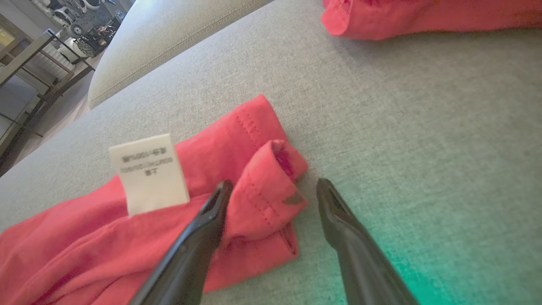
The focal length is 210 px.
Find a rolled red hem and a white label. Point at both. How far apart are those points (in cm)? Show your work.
Rolled red hem: pixel (271, 191), depth ~ 8.4 cm
White label: pixel (147, 174), depth ~ 9.3 cm
Offset in the image plane ~ 5.6 cm
Depth offset = 9.3 - 8.4 = 0.9 cm
Total distance = sqrt(offset in the image plane**2 + depth offset**2) = sqrt(5.6**2 + 0.9**2) = 5.7 cm
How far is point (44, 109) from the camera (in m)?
1.950
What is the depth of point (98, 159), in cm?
19.4
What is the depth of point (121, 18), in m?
2.426
